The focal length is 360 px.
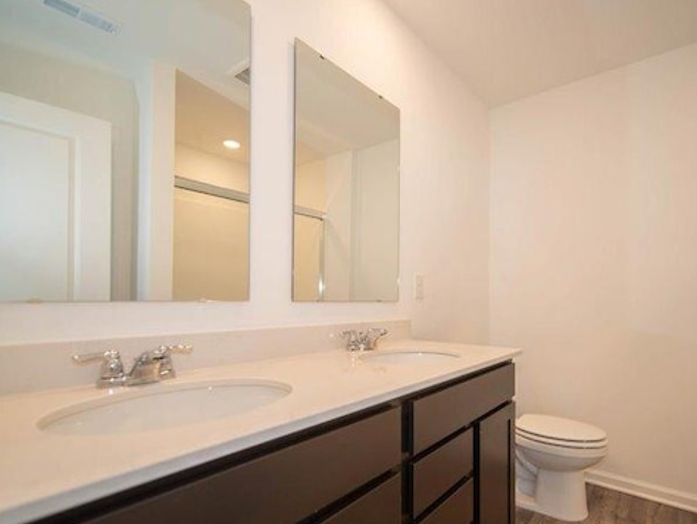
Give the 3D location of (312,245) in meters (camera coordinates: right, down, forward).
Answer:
(-0.12, -0.05, 1.41)

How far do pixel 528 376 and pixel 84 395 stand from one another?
2.26 meters

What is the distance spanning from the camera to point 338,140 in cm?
156

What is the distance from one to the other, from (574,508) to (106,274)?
7.00 feet

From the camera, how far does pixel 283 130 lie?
134 cm

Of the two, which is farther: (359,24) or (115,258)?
(359,24)

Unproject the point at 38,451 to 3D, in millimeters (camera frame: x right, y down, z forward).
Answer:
(-390, 246, 501)

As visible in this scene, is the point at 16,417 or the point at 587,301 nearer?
the point at 16,417

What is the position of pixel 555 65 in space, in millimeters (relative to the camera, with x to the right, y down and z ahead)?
(1204, -1119, 2072)

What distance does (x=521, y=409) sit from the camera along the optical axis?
7.21 ft

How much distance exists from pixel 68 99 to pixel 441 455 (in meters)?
1.25

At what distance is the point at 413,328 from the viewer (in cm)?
179

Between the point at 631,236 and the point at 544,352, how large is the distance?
844 mm

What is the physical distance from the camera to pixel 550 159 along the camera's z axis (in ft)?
7.40

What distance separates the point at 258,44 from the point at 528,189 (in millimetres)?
1818

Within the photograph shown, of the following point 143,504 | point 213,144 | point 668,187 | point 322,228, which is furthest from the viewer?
point 668,187

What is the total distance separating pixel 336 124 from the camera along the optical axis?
1.55 meters

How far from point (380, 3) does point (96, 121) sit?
4.46ft

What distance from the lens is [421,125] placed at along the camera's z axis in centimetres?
196

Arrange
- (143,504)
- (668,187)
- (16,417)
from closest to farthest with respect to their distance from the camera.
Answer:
(143,504) < (16,417) < (668,187)

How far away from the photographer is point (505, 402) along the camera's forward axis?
1234mm

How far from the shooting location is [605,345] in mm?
1920

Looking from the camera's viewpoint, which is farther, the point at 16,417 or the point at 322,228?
the point at 322,228
